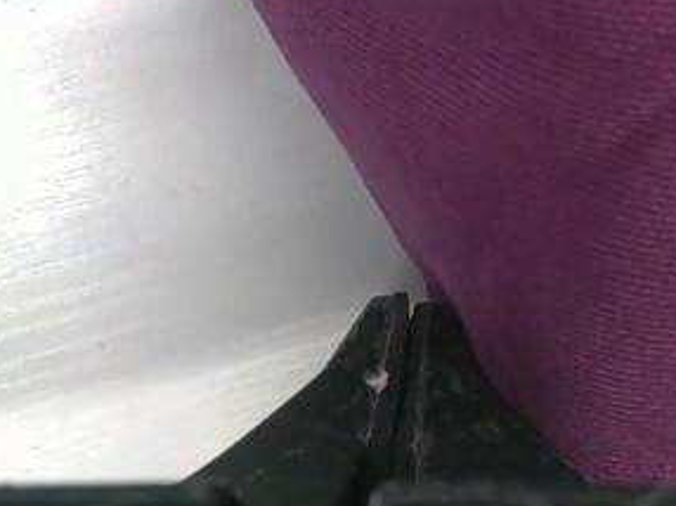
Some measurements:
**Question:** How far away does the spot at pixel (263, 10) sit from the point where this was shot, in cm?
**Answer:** Seen from the camera, the spot at pixel (263, 10) lies at a depth of 11.7 cm.

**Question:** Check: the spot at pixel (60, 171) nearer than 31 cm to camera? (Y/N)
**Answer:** Y

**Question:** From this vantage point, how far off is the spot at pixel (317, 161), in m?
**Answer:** The camera is separated from the spot at pixel (317, 161) by 0.139 m.

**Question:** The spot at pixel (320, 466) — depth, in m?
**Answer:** The spot at pixel (320, 466) lies at roughly 0.083 m from the camera.

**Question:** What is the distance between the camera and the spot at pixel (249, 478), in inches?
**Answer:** From the viewpoint of this photo, the spot at pixel (249, 478) is 3.1 in away.

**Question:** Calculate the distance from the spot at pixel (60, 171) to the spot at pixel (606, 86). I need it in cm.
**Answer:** The segment joining the spot at pixel (60, 171) and the spot at pixel (606, 86) has a length of 7.8 cm.

